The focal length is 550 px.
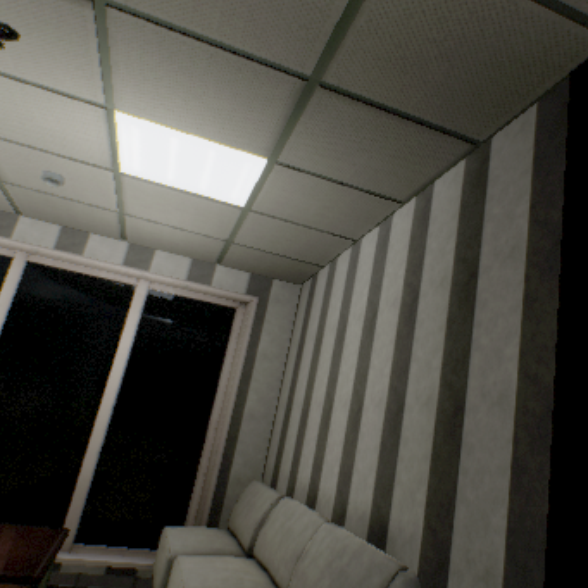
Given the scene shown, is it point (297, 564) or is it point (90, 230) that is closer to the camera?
point (297, 564)

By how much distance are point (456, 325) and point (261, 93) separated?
1.60m

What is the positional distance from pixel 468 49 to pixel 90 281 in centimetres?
514

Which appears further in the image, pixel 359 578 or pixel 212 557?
pixel 212 557

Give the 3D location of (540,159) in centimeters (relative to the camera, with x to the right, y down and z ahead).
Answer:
(113, -62, 234)

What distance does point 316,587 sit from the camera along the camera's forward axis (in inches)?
128

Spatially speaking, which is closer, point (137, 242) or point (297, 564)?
point (297, 564)

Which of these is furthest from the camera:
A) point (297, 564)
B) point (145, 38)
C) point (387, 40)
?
point (297, 564)

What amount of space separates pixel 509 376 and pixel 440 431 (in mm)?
595

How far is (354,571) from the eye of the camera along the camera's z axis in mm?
2985

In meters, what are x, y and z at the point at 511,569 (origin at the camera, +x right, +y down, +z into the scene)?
(0.80, 1.00, 1.96)

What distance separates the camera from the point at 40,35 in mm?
2918

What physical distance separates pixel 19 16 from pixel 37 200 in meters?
2.98

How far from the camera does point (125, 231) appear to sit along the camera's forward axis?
6.02 metres

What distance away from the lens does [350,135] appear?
3.14 m

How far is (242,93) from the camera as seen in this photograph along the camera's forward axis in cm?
299

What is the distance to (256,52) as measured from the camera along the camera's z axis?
262 centimetres

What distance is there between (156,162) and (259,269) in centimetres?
242

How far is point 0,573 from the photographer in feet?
12.8

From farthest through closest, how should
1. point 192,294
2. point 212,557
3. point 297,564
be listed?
point 192,294 → point 212,557 → point 297,564

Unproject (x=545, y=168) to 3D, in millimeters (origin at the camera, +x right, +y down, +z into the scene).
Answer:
(1123, -563, 2280)

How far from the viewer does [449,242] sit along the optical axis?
3064 mm

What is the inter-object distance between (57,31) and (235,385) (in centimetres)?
418
